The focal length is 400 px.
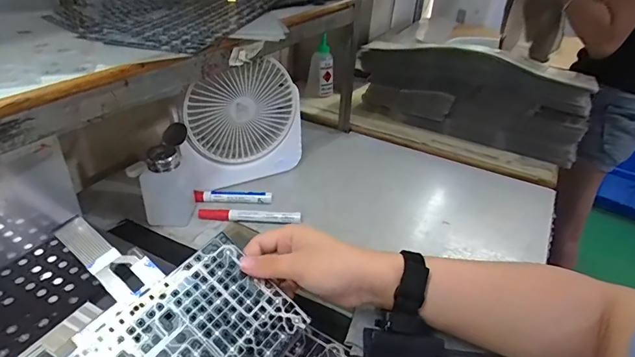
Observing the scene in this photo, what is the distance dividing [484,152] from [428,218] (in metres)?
0.267

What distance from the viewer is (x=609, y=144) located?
1.068 metres

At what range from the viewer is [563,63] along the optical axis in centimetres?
125.6

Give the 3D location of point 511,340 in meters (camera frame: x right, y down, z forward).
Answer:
(0.179, 0.149, 0.369)

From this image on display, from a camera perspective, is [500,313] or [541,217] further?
[541,217]

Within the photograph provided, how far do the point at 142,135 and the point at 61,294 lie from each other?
0.363m

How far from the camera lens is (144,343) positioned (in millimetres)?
327

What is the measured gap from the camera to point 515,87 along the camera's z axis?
75.1cm

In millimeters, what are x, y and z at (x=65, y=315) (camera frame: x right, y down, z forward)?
(-258, 140, 410)

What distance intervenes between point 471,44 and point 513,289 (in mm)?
880

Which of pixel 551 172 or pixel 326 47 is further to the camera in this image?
pixel 326 47

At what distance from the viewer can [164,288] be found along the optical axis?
0.355 meters

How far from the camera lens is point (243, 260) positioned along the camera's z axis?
1.246 feet

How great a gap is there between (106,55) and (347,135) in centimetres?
51.6

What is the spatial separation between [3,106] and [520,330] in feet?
1.437

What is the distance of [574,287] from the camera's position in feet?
1.251

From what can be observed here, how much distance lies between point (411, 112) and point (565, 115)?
286 mm

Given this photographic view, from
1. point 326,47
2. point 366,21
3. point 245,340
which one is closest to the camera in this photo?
point 245,340

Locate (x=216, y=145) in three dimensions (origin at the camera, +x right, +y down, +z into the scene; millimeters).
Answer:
(-149, -48, 591)

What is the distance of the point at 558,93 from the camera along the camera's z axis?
2.388 feet

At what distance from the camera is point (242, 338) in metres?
0.351

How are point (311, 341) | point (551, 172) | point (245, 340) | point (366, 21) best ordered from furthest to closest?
point (366, 21) > point (551, 172) > point (311, 341) > point (245, 340)

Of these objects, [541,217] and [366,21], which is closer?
[541,217]
